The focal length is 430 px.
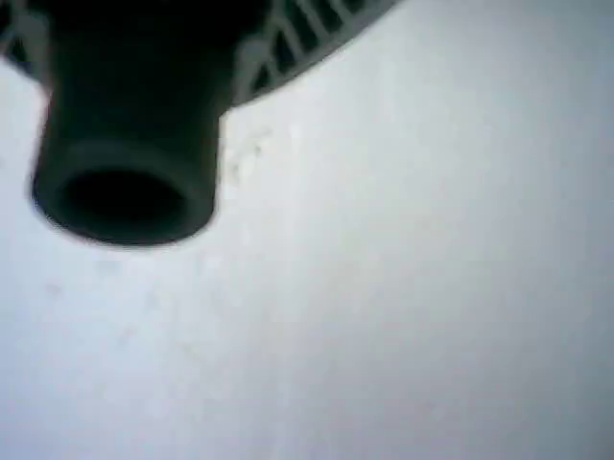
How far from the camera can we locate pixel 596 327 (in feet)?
0.84

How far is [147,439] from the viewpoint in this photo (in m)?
0.24

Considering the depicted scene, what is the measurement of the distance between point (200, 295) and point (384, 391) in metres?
0.12

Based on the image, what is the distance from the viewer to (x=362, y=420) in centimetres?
24.7

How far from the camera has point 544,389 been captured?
0.26 m

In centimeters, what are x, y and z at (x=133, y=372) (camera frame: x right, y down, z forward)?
(-9.0, 8.1, 23.6)

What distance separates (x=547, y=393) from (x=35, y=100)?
32.7 centimetres

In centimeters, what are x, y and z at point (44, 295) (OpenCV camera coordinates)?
(-13.6, 3.8, 23.1)

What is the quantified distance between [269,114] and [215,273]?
91mm

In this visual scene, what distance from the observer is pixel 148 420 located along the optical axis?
23.8 centimetres

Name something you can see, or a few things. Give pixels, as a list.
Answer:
- black sleeve [124, 163]

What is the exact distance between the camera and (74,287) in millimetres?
232

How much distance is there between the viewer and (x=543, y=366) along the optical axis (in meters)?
0.25

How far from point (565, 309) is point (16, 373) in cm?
30.7

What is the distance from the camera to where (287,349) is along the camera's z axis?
0.24 meters
